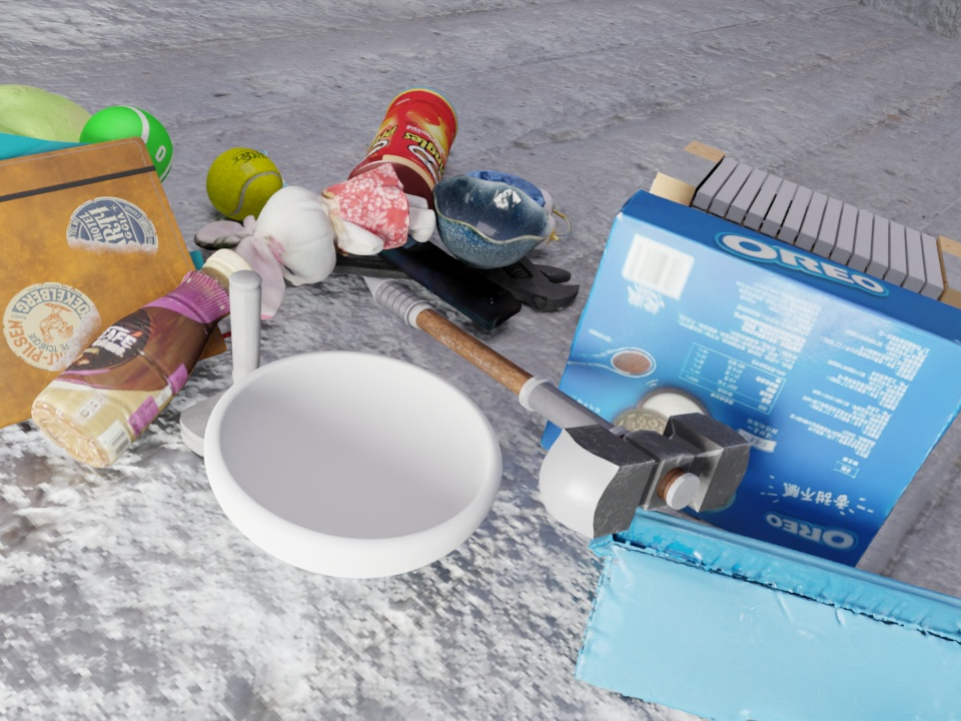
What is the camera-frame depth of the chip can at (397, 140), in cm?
92.2
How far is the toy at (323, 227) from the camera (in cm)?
75.6
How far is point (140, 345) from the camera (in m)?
0.56
